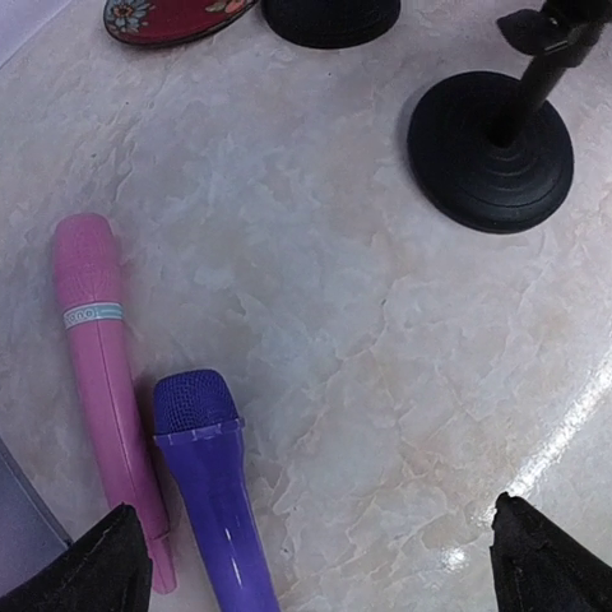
> To tow the pink microphone at column 87, row 258 over to the purple microphone at column 200, row 426, which way should the robot drag it, left or right?
Right
> To avoid crossing, the arm entering from the image's right edge should take which object, the purple microphone at column 200, row 426 or the pink microphone at column 87, row 258?
The purple microphone
